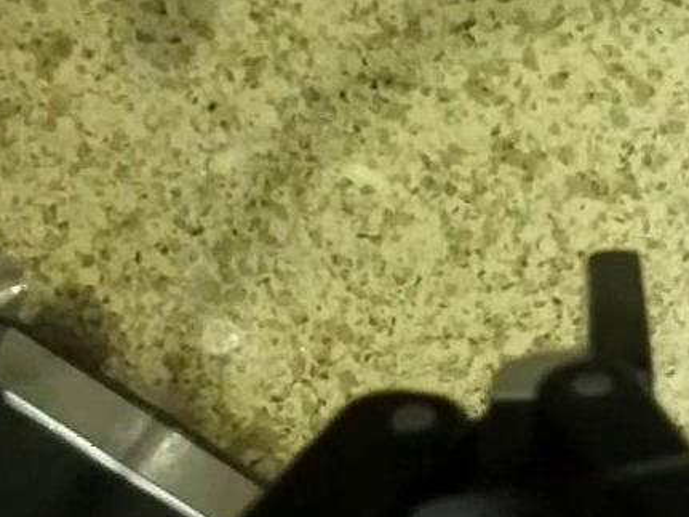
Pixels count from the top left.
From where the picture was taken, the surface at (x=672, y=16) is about 29.3 cm away.
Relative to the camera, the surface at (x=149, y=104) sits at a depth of 33.9 cm.
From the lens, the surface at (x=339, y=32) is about 31.9 cm away.
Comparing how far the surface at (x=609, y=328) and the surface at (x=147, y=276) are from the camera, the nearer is the surface at (x=609, y=328).
